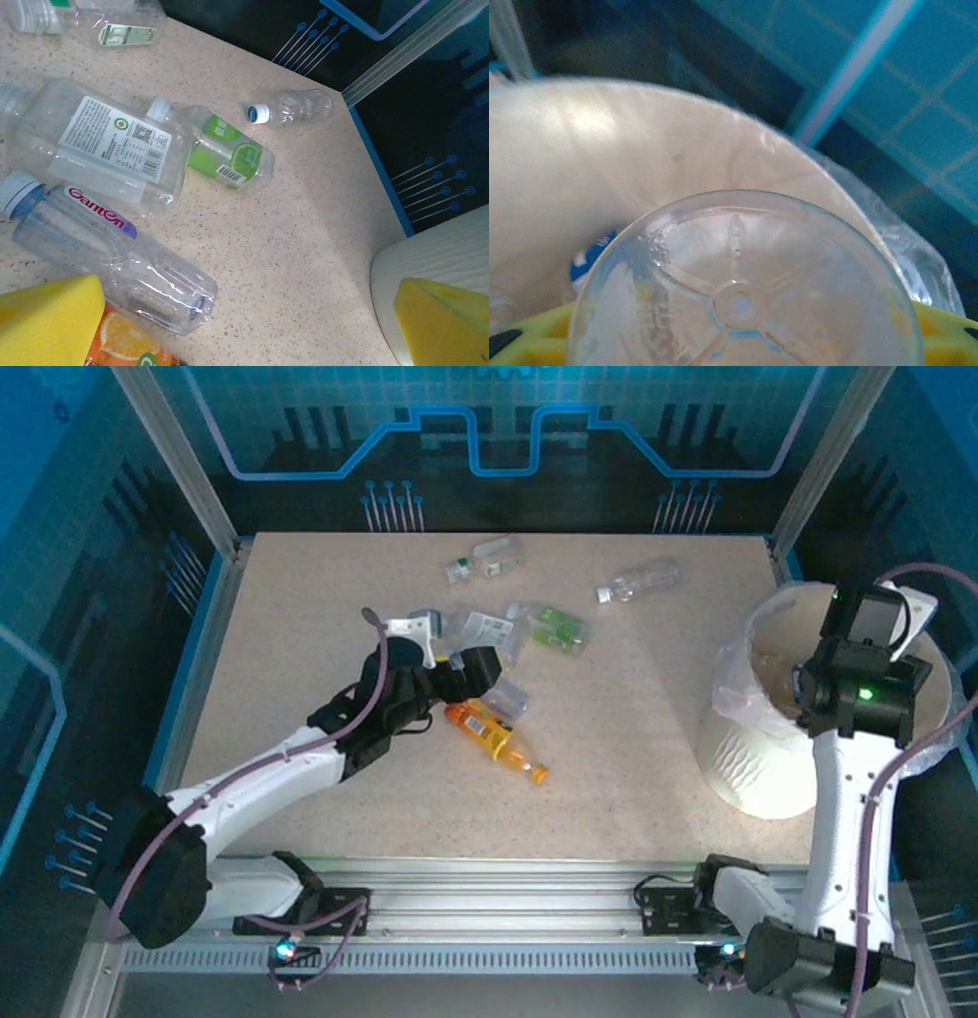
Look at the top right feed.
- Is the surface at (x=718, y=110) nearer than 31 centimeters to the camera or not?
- yes
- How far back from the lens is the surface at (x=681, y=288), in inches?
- Its depth is about 2.9 inches.
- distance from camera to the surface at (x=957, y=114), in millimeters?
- 157 millimeters or so.
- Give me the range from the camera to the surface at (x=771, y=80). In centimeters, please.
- 22.1 centimeters from the camera.
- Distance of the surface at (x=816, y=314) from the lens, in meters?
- Depth: 0.069 meters.
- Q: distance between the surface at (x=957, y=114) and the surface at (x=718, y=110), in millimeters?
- About 127 millimeters apart.
